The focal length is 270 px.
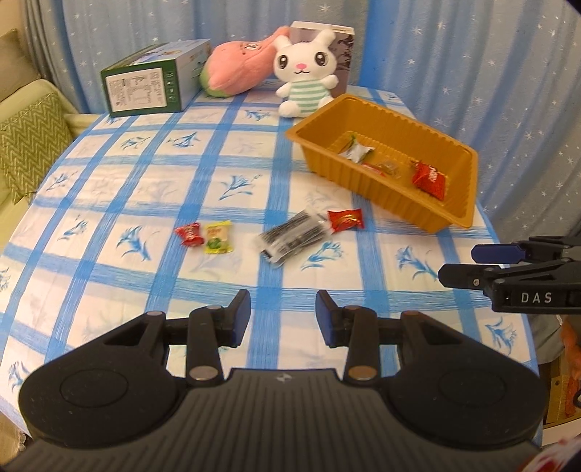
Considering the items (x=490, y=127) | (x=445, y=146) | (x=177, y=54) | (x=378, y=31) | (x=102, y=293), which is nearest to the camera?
(x=102, y=293)

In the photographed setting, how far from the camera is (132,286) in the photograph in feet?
0.887

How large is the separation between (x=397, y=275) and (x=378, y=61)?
671 millimetres

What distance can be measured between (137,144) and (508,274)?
0.559 meters

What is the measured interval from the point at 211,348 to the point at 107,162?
47.9 centimetres

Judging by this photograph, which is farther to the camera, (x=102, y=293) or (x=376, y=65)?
(x=376, y=65)

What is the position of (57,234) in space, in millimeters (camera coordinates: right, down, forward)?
(-339, 7, 304)

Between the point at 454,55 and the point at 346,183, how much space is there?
0.603m

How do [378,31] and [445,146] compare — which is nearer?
[445,146]

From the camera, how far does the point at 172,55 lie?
0.463 m

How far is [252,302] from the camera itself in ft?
0.892

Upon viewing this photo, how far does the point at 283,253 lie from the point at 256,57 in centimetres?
47.0

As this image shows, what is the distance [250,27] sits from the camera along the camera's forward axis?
656 millimetres

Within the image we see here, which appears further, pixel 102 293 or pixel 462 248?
pixel 462 248

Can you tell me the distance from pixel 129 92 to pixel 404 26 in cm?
73.6

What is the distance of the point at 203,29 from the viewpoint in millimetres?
696

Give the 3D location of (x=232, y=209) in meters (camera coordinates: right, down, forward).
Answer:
(-0.068, -0.027, 0.353)

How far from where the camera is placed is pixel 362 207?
1.200 ft

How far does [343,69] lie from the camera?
50.1 cm

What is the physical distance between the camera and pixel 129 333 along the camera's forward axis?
3.02 inches

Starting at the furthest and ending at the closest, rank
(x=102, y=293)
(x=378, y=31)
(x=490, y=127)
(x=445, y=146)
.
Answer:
(x=490, y=127)
(x=378, y=31)
(x=445, y=146)
(x=102, y=293)

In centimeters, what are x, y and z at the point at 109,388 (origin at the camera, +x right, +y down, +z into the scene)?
(-4.2, 3.8, 4.7)

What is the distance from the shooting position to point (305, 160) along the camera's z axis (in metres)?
0.390
